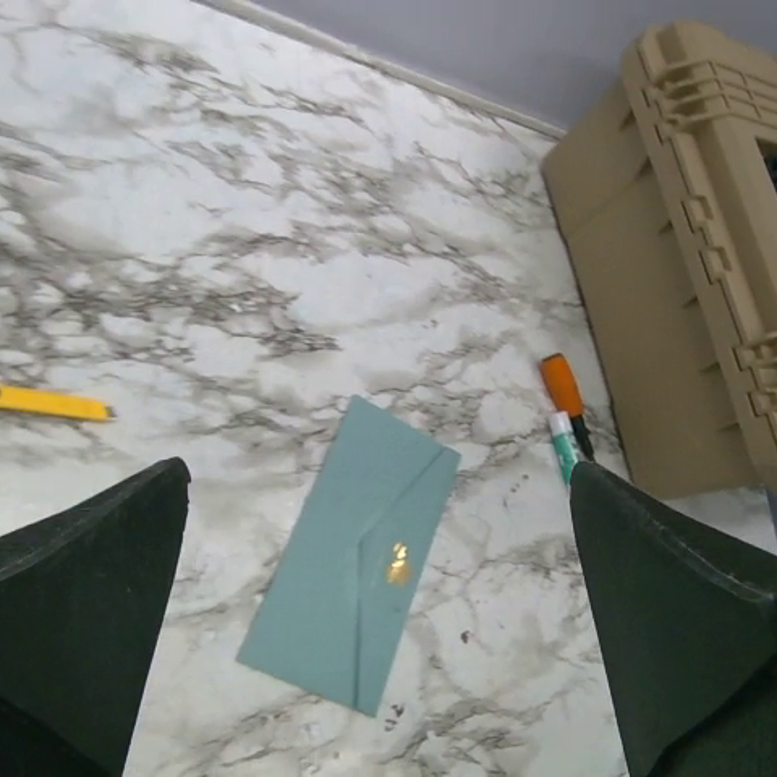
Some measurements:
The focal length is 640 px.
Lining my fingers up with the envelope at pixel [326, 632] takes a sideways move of 5.3 centimetres to the left.
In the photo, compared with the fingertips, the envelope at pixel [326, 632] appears lower.
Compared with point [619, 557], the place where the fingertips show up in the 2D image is higher.
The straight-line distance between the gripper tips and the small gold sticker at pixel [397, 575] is 37.1 centimetres.
